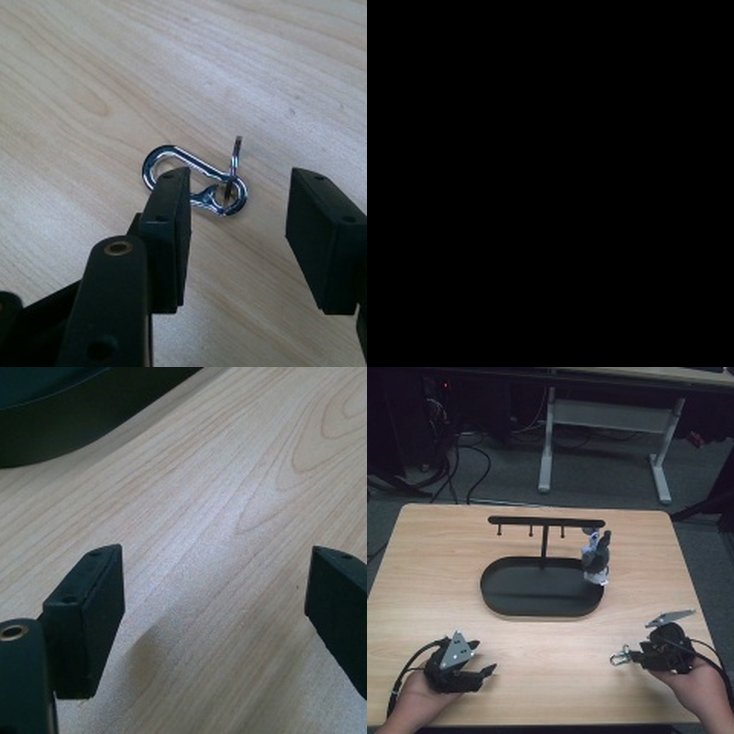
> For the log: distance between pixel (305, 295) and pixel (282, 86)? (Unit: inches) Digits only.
3.7
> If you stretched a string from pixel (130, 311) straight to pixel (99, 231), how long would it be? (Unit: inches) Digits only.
4.0
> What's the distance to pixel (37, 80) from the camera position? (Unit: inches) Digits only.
6.8
